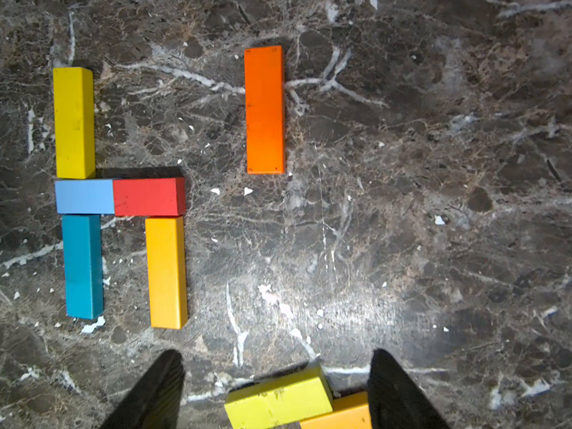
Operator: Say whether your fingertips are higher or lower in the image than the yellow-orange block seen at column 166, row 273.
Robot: Lower
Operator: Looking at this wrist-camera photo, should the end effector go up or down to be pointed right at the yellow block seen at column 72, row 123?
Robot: Up
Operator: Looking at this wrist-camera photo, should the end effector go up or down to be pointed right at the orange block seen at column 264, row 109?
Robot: Up
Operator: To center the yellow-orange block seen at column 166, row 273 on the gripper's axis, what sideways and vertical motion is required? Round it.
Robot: Left by 9 centimetres, then down by 9 centimetres
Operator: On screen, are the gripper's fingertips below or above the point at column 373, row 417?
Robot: Above
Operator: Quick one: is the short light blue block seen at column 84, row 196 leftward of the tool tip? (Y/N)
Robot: Y
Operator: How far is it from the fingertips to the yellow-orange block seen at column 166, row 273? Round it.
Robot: 19 centimetres
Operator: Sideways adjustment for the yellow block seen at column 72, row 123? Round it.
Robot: Left by 18 centimetres
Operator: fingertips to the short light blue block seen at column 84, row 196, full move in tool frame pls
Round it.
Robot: Left by 17 centimetres, then down by 4 centimetres, then forward by 18 centimetres
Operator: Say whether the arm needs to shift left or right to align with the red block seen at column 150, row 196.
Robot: Left
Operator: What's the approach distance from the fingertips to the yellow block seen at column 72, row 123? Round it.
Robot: 20 centimetres
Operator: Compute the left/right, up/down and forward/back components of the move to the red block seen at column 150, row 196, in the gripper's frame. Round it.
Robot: Left by 11 centimetres, then down by 4 centimetres, then forward by 16 centimetres
